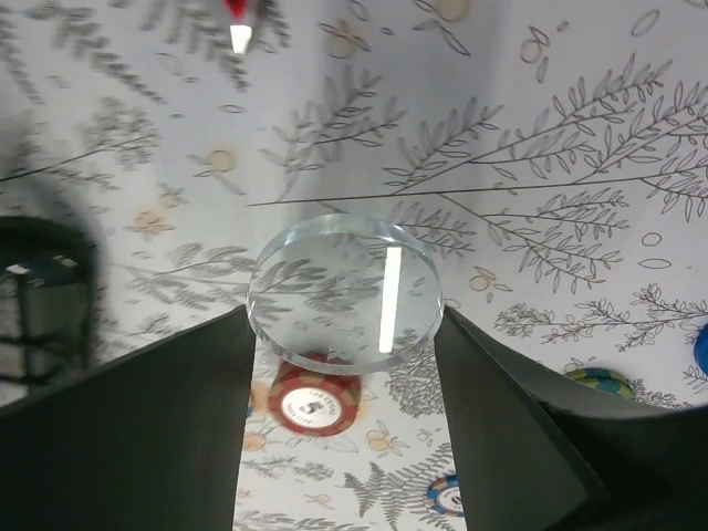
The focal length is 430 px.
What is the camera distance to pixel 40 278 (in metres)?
0.159

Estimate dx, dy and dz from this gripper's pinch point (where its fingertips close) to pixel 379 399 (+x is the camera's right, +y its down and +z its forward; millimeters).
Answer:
(16, 48, 64)

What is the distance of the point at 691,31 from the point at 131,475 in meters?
0.170

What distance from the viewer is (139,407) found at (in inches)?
2.49

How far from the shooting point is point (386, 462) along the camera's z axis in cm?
24.2

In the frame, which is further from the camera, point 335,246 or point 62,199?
point 62,199

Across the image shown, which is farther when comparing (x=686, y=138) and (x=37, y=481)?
(x=686, y=138)

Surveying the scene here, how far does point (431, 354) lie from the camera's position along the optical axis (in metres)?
0.194

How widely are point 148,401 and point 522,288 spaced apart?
0.145m

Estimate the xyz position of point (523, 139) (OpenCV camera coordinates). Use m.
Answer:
(0.056, -0.041, 0.140)

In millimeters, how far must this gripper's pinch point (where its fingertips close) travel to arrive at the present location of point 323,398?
54

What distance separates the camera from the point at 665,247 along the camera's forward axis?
15.7 cm

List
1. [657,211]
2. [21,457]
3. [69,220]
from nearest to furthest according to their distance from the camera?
[21,457]
[657,211]
[69,220]

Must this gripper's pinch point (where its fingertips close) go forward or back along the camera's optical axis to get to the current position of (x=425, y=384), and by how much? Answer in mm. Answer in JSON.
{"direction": "forward", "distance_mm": 55}

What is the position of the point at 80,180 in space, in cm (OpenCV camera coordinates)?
(-10.2, -3.2, 16.0)

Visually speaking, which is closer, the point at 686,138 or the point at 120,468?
the point at 120,468

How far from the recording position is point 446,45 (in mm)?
127

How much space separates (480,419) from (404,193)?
81 millimetres

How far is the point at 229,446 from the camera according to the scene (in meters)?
0.111

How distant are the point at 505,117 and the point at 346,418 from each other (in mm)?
137

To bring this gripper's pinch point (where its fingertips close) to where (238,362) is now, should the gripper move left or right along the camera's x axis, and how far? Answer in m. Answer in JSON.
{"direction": "left", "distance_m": 0.028}

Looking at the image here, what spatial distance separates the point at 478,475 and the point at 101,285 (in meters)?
0.168

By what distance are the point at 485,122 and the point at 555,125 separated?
0.022 m

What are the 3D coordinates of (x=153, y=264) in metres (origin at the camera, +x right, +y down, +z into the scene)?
(-0.082, -0.001, 0.179)

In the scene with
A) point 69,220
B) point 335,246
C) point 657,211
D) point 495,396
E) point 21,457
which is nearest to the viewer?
point 21,457

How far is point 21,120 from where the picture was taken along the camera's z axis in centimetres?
14.9

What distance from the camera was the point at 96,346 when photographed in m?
0.208
